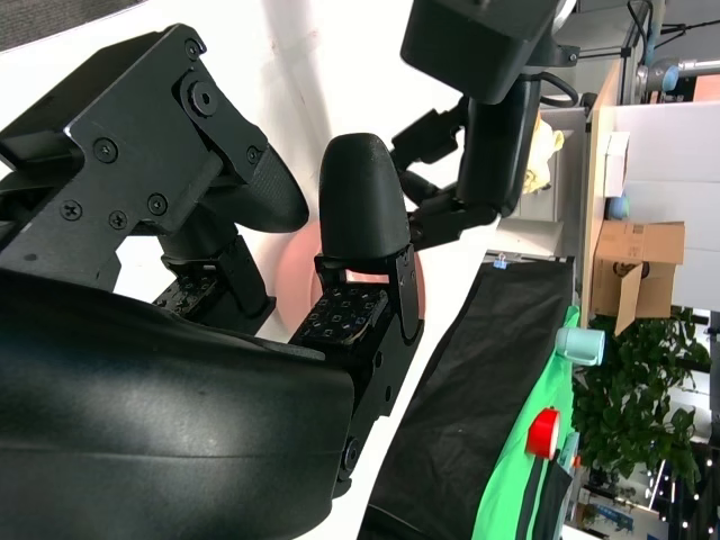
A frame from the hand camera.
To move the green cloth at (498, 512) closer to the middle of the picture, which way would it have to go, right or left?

Left

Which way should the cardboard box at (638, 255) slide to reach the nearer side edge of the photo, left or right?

Right

